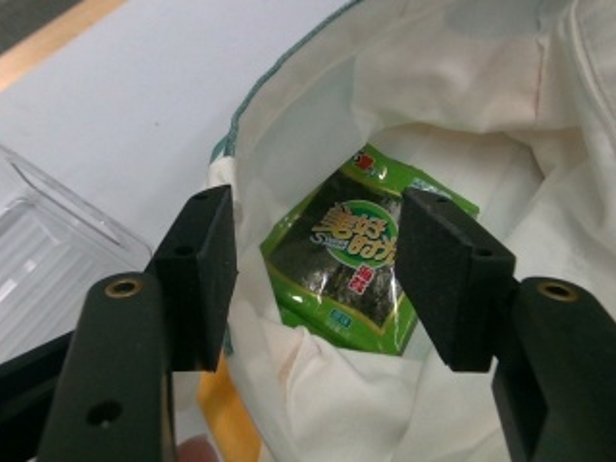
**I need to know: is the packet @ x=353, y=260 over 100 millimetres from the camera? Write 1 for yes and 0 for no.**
1

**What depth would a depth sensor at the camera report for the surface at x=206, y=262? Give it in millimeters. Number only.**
81

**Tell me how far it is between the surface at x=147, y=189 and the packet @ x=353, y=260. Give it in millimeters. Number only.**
158

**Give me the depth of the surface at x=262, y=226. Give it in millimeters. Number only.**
247

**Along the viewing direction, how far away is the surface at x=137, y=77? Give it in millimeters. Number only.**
351

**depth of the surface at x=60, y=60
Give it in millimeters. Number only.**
354

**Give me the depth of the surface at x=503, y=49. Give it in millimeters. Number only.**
277

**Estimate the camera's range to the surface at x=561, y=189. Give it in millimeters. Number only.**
273

